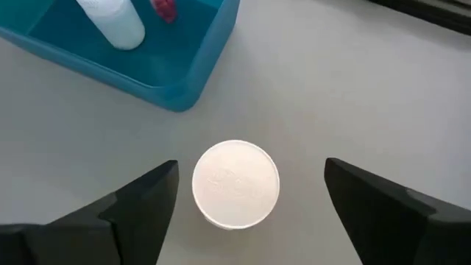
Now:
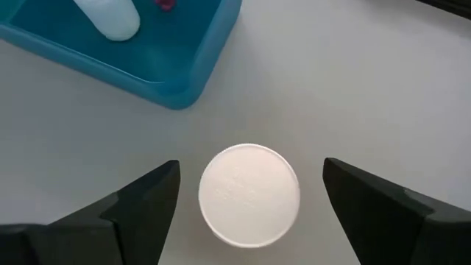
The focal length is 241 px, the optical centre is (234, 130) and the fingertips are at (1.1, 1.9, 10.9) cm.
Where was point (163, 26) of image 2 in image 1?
[165, 36]
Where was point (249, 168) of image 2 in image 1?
[236, 161]
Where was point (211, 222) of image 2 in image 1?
[203, 207]
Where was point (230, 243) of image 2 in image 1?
[219, 225]
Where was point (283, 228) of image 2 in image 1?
[264, 214]
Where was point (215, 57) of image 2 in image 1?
[212, 64]
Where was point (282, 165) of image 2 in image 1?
[265, 158]
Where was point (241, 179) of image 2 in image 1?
[228, 170]
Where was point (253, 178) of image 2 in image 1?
[239, 170]
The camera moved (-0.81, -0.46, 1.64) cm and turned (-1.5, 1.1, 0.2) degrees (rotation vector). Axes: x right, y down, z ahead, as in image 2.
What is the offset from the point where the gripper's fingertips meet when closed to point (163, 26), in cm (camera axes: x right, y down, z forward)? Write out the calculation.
In image 1: (165, 36)
Lens distortion: small
With the camera's turn undone = (165, 36) rotated by (1.5, -1.1, -0.2) degrees = (159, 28)
Disparity in x = 159 - 163 = -4 px, too small to triangulate
Depth: about 20.1 cm
Right of the camera = (x - centre x) * depth / focal length = (163 - 234) * 20.1 / 241 = -5.9 cm
Down from the camera = (y - centre y) * depth / focal length = (26 - 130) * 20.1 / 241 = -8.7 cm
Offset = (right, down, depth) - fingertips = (-5.9, -8.7, 20.1) - (1.1, 1.9, 10.9) = (-7.0, -10.6, 9.2) cm
Between the fingers? no
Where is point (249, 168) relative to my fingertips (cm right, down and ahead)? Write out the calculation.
In image 1: (236, 161)
Lens distortion: small
With the camera's turn undone = (236, 161) rotated by (1.5, -1.1, -0.2) degrees = (231, 155)
Disparity in x = 231 - 249 = -18 px
Pixels from centre = 231 - 234 = -3 px
Depth = (focal length * move right - pixels from centre * move ahead) / disparity = (241 * (-0.81) - (-3) * 1.64) / (-18) = (-195.21 - (-4.92)) / (-18) = -190.29 / (-18) = 10.6 cm
Right of the camera = (x - centre x) * depth / focal length = (249 - 234) * 10.6 / 241 = 0.7 cm
Down from the camera = (y - centre y) * depth / focal length = (168 - 130) * 10.6 / 241 = 1.7 cm
Offset = (right, down, depth) - fingertips = (0.7, 1.7, 10.6) - (1.1, 1.9, 10.9) = (-0.4, -0.2, -0.3) cm
Between the fingers? yes
